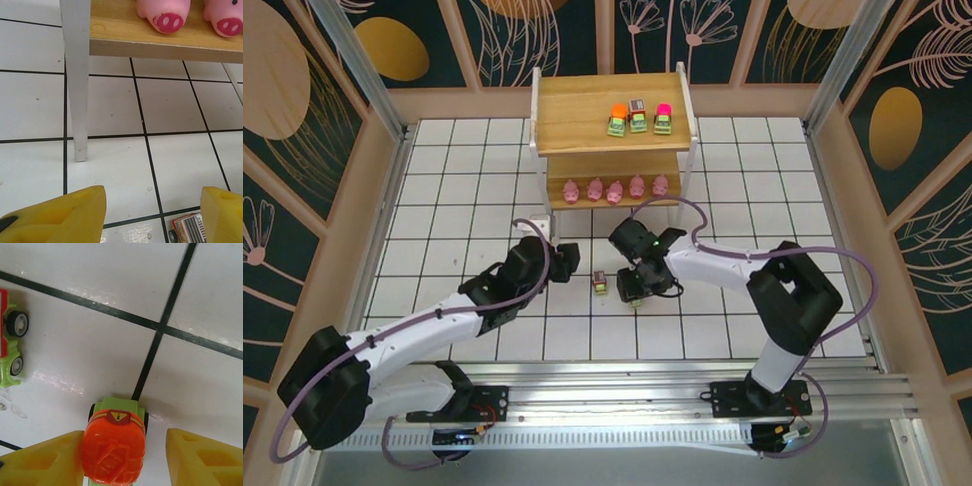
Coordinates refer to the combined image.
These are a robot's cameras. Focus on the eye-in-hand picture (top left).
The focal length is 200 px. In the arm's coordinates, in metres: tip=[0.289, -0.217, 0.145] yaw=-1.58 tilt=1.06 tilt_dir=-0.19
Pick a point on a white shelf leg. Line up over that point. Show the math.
White shelf leg: pixel (75, 81)
Going straight down, the gripper lands at: (110, 224)
Error right in the picture ≈ -0.048 m
Error up in the picture ≈ 0.062 m
Picture right, in the arm's axes = (cos(yaw), sin(yaw)) = (cos(-1.58), sin(-1.58)) = (-0.009, -1.000)
Picture up, in the arm's axes = (-sin(yaw), cos(yaw)) = (1.000, -0.009)
Move = error right · picture right + error up · picture up = -0.048 · (-0.009, -1.000) + 0.062 · (1.000, -0.009) = (0.062, 0.047) m
New position = tip + move = (0.289, -0.217) + (0.062, 0.047) = (0.351, -0.170) m
Distance to move = √(0.062² + 0.047²) = 0.078 m
Lined up already (within 0.02 m)? 0.078 ≥ 0.02, so no
